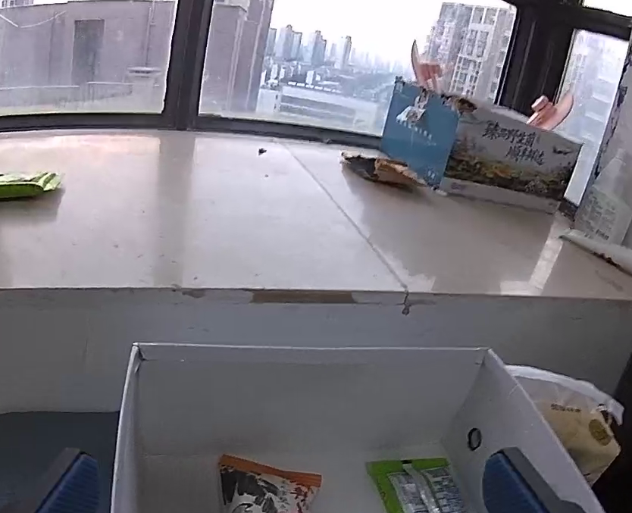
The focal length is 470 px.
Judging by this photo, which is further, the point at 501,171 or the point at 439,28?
the point at 439,28

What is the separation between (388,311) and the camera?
0.414 m

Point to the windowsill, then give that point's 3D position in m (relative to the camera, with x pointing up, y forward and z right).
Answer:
(183, 217), at (0.041, 0.462, -0.135)

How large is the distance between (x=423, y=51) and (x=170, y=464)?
2.843ft

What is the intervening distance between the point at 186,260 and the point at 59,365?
14.0 cm

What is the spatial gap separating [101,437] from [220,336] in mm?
138

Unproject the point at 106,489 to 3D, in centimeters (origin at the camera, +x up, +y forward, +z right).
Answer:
(-17.8, 30.3, -16.4)

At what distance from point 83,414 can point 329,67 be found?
761mm

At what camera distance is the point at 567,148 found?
76.9 centimetres

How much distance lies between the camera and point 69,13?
0.671 m

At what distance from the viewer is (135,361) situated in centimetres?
28.1

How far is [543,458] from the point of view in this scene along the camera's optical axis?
28.6cm

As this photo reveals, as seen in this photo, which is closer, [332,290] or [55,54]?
[332,290]

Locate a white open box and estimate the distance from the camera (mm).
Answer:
(304, 375), 330 mm

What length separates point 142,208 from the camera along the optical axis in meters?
0.465

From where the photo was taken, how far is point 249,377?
320mm

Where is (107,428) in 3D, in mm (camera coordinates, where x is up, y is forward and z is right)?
(-146, 356, -182)

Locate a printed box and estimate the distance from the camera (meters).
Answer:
[493,147], 0.724 meters

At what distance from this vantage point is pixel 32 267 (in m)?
0.327

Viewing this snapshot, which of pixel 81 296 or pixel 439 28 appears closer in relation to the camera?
pixel 81 296
